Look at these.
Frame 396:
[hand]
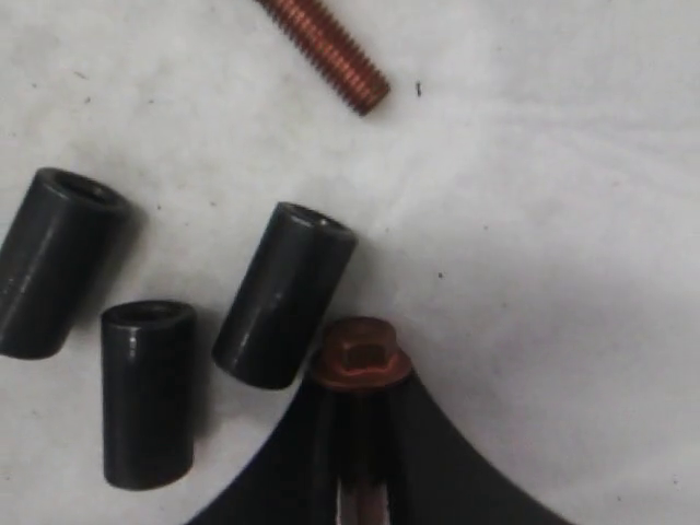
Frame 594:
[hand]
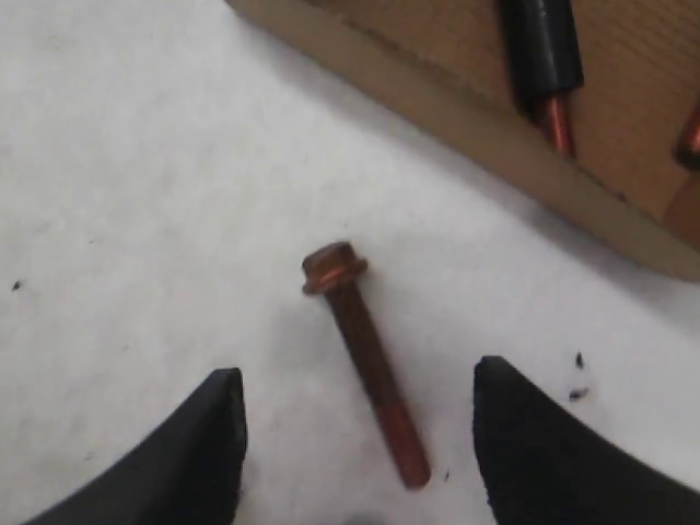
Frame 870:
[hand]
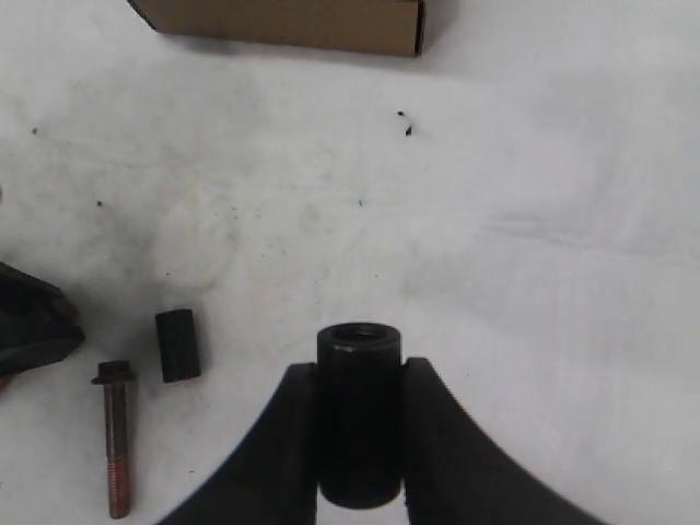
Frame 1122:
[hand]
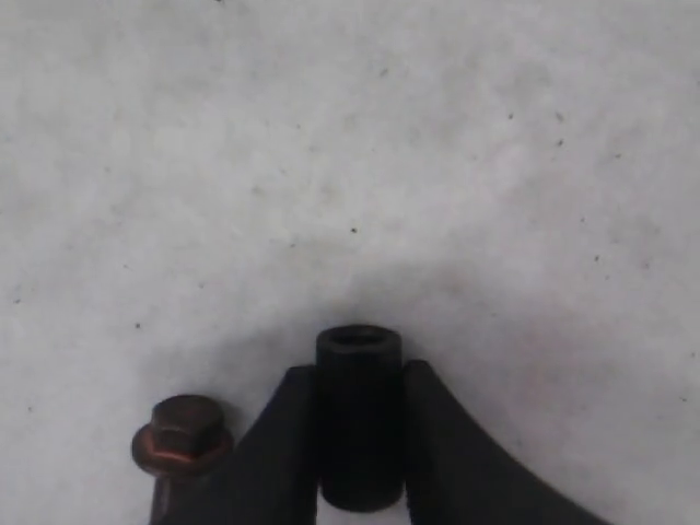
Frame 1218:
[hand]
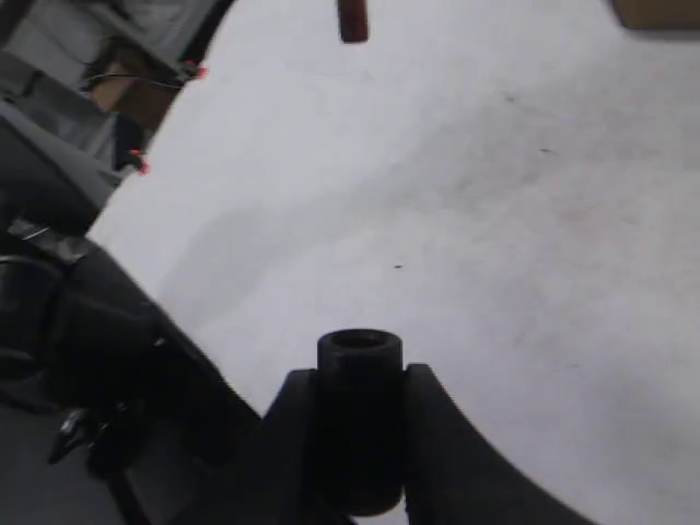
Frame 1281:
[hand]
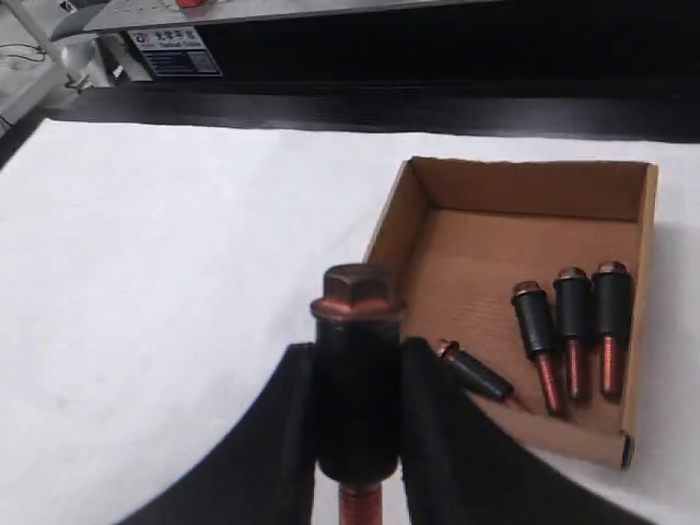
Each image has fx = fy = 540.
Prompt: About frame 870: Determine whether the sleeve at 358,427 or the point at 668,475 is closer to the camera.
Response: sleeve at 358,427

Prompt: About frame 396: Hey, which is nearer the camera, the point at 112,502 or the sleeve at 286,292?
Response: sleeve at 286,292

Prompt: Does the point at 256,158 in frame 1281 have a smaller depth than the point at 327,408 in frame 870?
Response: no

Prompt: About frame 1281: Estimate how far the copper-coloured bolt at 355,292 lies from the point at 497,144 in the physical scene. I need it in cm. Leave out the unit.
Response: 33.9

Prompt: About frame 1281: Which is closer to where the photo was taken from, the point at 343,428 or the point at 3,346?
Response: point at 343,428

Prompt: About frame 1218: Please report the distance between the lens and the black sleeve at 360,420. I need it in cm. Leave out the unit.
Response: 10.2

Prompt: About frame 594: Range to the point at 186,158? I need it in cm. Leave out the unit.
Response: 16.2

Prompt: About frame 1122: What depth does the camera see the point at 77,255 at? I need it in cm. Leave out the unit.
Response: 12.1

